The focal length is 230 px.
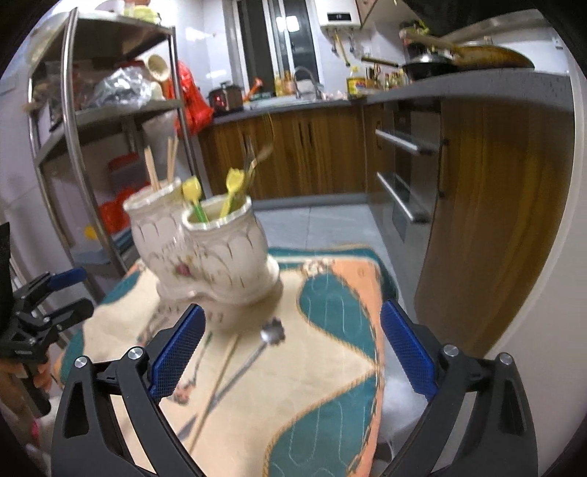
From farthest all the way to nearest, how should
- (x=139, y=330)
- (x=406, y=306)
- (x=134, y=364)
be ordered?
(x=406, y=306) → (x=139, y=330) → (x=134, y=364)

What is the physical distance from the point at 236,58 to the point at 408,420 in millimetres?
2692

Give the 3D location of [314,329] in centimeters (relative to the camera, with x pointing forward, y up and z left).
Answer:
(22.7, -9.2, -2.2)

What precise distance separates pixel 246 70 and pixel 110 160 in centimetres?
168.0

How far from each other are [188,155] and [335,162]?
3.319 feet

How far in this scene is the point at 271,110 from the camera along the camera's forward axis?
133.8cm

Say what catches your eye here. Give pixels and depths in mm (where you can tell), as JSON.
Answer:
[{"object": "small metal spoon", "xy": [257, 356], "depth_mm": 206}, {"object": "metal shelf rack", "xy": [110, 121]}, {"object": "chopstick", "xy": [212, 390], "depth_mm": 173}]

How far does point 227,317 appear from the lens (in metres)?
0.256

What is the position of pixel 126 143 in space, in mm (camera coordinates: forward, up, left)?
(804, 485, 824)

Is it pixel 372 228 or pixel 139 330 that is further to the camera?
pixel 372 228

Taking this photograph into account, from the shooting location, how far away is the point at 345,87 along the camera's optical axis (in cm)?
159.1

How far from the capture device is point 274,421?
14.5 centimetres

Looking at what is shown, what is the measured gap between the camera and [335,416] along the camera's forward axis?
0.467 feet

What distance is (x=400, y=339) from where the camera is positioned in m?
0.086

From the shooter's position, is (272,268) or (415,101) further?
(415,101)

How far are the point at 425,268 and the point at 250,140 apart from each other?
1377mm

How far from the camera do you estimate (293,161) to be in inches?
60.36

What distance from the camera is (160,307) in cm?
27.7
